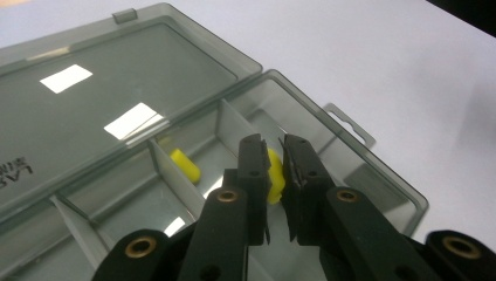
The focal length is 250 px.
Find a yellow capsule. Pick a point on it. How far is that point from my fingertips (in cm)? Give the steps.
Where the fingertips would meet: pixel (269, 157), depth ≈ 11.4 cm
Yellow capsule: pixel (192, 169), depth ≈ 15.7 cm
Ahead = object depth − fingertip depth = 15.7 − 11.4 = 4.3 cm
Right of the fingertips ≈ -4.4 cm
Down from the fingertips ≈ 1.0 cm
Total distance = √(ahead² + right² + down²) = √(4.3² + (-4.4)² + 1.0²) = 6.2 cm
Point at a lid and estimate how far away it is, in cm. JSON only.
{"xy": [110, 77], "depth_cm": 19.9}
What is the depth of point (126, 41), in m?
0.222
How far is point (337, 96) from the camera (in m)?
0.239
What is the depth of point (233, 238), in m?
0.056
